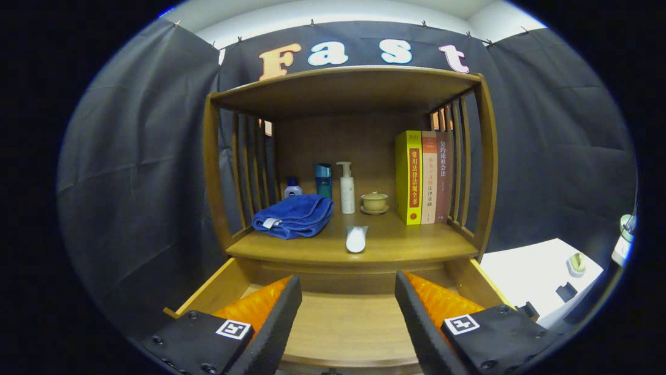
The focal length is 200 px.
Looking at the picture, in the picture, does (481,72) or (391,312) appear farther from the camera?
(481,72)

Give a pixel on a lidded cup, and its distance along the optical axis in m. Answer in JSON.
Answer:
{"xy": [373, 202], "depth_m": 0.587}

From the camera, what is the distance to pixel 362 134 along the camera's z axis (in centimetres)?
63.4

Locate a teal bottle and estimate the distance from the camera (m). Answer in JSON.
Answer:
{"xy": [323, 180], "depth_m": 0.618}

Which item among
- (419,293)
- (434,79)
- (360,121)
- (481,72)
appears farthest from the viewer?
(481,72)

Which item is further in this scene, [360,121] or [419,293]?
[360,121]

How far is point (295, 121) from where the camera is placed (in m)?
0.656

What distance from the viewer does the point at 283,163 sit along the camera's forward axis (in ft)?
2.246

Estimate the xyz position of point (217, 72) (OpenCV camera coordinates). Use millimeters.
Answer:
(-763, -862, 919)

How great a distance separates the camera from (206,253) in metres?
0.926

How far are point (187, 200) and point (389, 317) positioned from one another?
1.037m

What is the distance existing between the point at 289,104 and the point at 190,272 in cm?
106.6

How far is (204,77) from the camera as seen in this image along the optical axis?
823mm

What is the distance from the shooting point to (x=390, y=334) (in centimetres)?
24.4

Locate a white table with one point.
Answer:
[538,271]

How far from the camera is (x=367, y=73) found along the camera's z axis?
298mm

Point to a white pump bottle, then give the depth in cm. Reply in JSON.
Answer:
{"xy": [347, 188], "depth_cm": 62.3}

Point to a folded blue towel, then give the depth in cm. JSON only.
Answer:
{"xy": [293, 215], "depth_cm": 46.3}

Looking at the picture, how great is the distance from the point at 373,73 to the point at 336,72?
0.065m

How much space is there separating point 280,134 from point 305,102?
234 millimetres

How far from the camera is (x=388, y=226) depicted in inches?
19.18

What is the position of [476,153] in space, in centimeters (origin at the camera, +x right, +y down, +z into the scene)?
(68.3, -20.1, 77.4)

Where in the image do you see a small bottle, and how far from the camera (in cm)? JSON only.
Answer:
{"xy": [292, 186], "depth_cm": 65.4}
